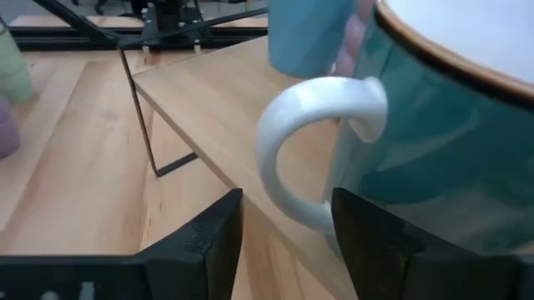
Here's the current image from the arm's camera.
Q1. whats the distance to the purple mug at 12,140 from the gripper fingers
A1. Approx. 418 mm

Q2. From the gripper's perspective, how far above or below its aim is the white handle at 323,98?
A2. Up by 42 mm

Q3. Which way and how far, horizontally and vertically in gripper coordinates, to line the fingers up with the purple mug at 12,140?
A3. Left by 341 mm, down by 53 mm

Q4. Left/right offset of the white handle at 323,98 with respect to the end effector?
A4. Right by 7 mm

